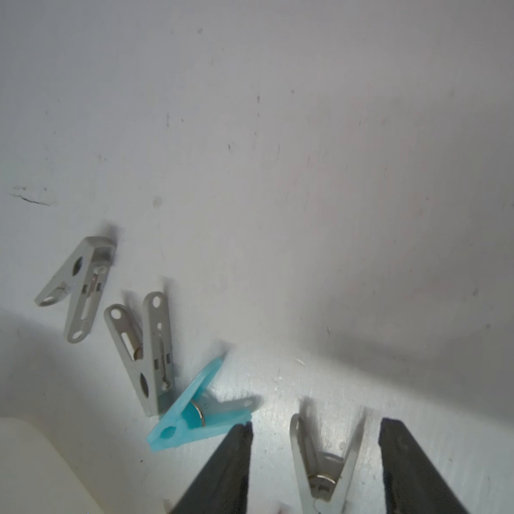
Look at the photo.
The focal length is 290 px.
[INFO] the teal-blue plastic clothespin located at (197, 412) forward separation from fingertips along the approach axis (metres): 0.03
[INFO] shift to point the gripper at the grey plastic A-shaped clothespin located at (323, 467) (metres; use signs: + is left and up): (-0.01, -0.04)
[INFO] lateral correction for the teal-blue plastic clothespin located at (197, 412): left
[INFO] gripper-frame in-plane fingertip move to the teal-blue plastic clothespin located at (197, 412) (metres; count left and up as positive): (0.05, -0.04)
